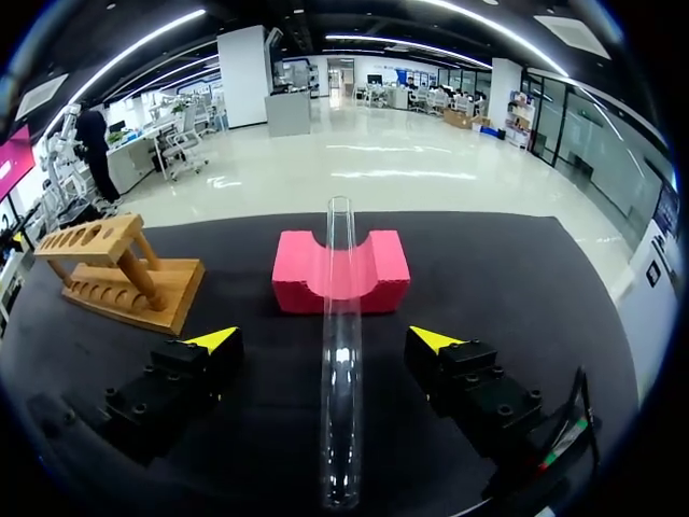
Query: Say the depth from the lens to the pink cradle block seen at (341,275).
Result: 5.6 in, roughly.
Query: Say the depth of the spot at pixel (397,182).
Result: 82.9 in, roughly.
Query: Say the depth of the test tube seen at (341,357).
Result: 4.5 in, roughly.
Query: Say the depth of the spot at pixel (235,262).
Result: 7.3 in, roughly.
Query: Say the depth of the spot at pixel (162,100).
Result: 104.4 in, roughly.
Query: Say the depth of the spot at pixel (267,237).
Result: 8.2 in, roughly.
